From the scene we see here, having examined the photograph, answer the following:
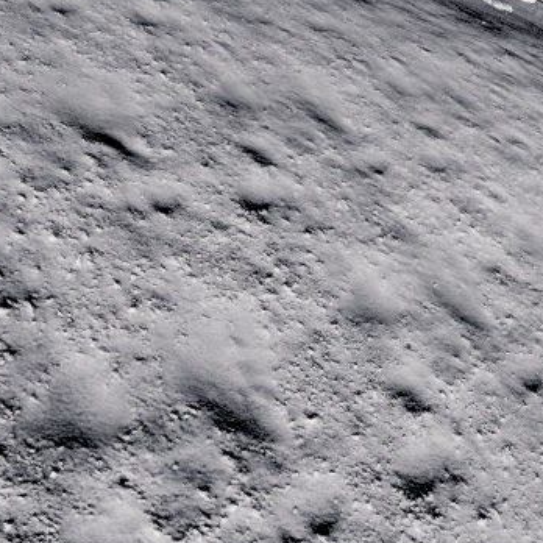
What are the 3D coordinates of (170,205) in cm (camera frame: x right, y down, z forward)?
(-136, -89, 654)

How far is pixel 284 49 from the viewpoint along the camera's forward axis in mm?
9867

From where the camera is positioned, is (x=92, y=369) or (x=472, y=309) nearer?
(x=92, y=369)

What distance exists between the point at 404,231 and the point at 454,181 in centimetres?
205

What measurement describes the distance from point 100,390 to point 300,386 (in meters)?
2.31

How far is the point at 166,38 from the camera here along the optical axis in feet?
27.8

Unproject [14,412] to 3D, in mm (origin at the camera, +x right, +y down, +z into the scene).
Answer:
(-2393, 1308, 4470)

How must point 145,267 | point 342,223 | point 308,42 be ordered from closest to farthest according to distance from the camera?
point 145,267, point 342,223, point 308,42

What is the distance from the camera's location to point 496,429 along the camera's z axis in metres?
6.97

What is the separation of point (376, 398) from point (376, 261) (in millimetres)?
2172

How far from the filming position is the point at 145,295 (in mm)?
5689

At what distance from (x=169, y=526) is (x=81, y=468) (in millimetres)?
970

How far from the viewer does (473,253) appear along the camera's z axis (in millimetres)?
8723

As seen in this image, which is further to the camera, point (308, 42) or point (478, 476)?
point (308, 42)

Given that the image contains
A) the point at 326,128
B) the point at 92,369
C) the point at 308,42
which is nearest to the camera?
the point at 92,369

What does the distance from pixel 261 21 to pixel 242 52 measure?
149 centimetres

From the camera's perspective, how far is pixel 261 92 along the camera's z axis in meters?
8.74

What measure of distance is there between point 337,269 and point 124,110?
387 centimetres

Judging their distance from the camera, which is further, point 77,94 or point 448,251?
point 448,251

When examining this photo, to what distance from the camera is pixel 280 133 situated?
8.33m

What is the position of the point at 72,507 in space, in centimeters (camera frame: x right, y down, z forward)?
(-177, 209, 432)

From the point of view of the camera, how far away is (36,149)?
609cm

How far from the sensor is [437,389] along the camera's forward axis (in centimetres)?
688
